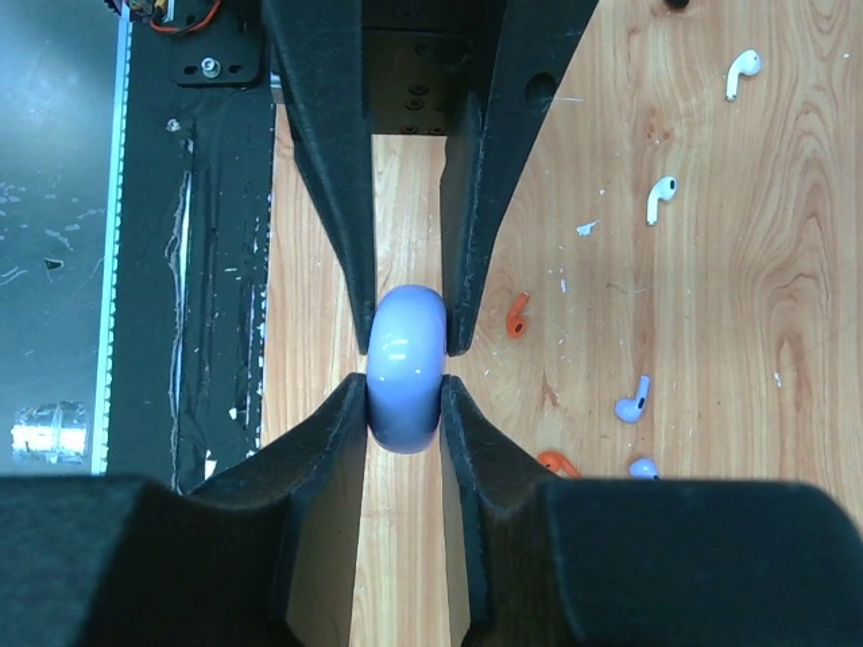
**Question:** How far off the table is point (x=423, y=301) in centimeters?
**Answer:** 22.3 cm

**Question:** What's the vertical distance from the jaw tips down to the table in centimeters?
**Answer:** 21.7 cm

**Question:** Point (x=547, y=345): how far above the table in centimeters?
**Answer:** 0.0 cm

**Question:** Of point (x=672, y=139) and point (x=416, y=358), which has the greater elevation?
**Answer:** point (x=416, y=358)

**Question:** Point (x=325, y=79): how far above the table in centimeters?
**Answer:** 25.5 cm

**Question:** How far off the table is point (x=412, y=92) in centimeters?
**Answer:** 21.1 cm

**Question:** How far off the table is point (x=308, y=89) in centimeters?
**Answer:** 25.5 cm

